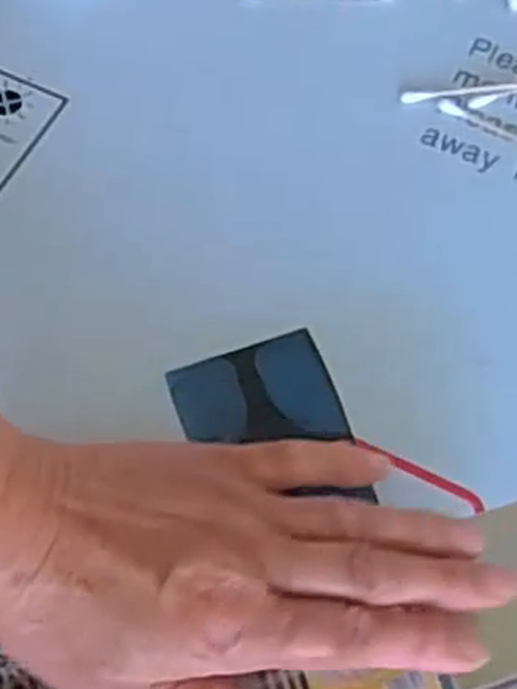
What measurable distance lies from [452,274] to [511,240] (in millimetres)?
30

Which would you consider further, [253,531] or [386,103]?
[386,103]

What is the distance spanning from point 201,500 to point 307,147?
187 mm

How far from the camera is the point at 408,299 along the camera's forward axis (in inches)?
15.50

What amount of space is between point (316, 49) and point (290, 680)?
0.277 m

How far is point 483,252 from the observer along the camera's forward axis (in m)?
0.401

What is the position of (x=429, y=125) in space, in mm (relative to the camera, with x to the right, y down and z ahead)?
(75, -96, 428)

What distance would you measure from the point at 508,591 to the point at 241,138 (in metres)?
0.228

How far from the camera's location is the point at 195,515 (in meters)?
0.299

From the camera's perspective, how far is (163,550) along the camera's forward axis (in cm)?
28.8

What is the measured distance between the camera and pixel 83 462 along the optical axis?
12.15 inches

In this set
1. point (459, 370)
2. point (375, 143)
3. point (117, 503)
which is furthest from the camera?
point (375, 143)

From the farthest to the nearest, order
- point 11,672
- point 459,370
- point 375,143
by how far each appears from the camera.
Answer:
point 11,672 > point 375,143 > point 459,370

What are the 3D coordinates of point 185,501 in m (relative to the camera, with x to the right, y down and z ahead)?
(-0.023, 0.049, 0.302)

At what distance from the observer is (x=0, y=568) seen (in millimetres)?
278

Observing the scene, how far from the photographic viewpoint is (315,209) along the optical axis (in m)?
0.418

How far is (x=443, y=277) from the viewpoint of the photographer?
397 mm

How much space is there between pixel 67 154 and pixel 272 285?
109mm

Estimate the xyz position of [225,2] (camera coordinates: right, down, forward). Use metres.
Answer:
(-0.016, -0.160, 0.458)

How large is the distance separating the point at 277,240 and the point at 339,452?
114 millimetres

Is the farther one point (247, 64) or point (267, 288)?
point (247, 64)

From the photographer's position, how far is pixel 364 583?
11.70 inches

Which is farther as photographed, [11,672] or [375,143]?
[11,672]
